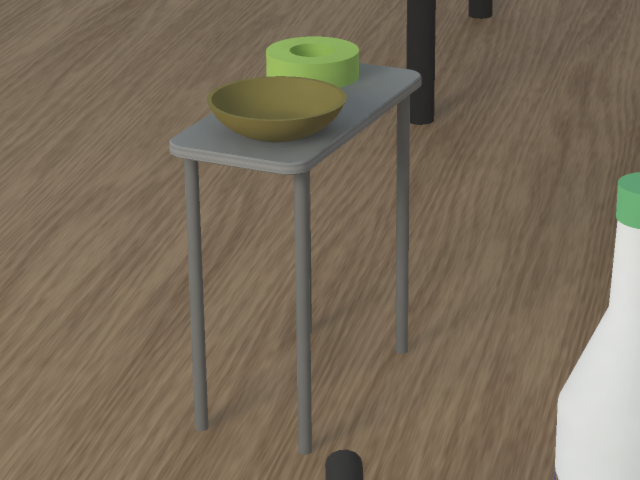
measured depth of the spot at pixel [553, 287] = 1.47 meters
the bowl seen at [276, 105] range from camera = 1.21 meters
the spot at pixel [598, 380] z-depth = 0.87 meters
camera range to the spot at pixel [219, 362] = 1.36 meters
camera range to the spot at pixel [601, 176] = 1.70 meters
